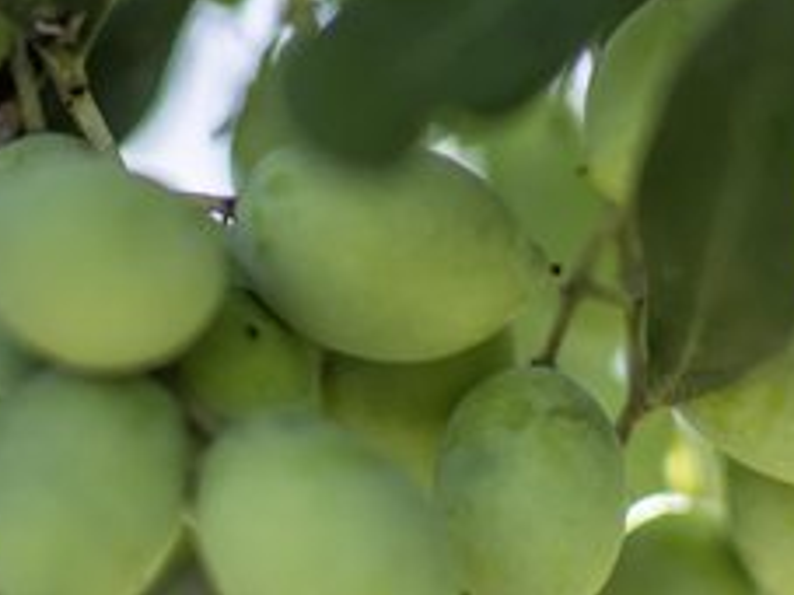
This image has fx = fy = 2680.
Prompt: Please, the length of the unripe olive near (383, 253)? Tell me briefly.
Response: My estimate is 2.2 cm.

Prompt: will need to grip the unripe olive near (383, 253), how wide is it
Tell me briefly.
Response: Close to 1.5 cm.

Prompt: What is the depth value of the unripe olive near (383, 253)? Tell me briefly.
Response: The camera is 19.2 cm from the unripe olive near (383, 253).

